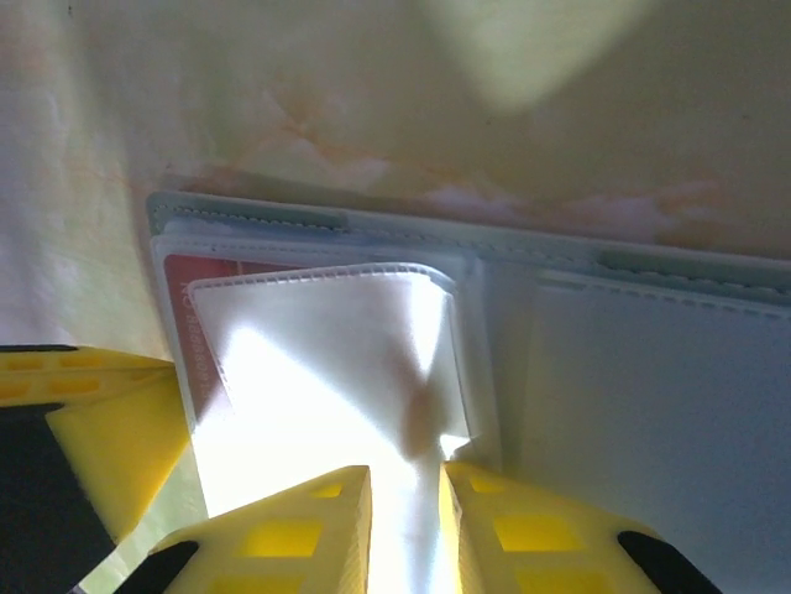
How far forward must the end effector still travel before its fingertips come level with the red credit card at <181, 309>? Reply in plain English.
Moving straight along its axis, the tool tip reaches the level of the red credit card at <181, 309> after 0.031 meters.

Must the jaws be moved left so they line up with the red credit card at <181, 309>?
Yes.

